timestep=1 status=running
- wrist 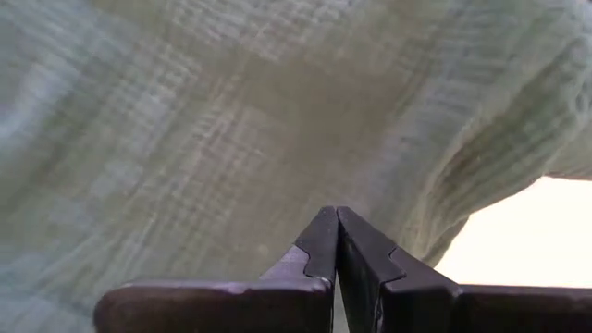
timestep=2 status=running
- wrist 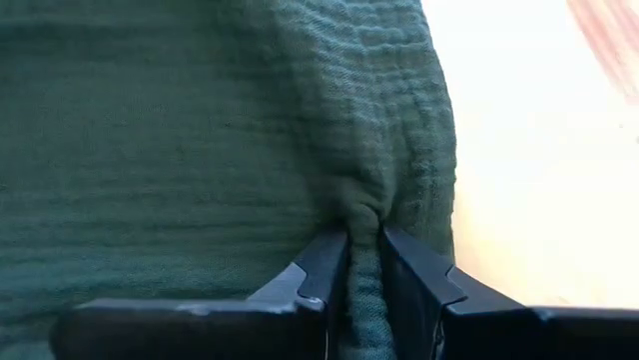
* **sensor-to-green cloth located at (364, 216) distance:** 9.6 cm
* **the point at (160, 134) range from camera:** 11.0 cm
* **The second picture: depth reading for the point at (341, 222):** 10.3 cm
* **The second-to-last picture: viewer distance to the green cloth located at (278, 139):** 14.8 cm
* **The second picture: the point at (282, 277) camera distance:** 6.8 cm
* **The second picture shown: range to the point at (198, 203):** 10.6 cm
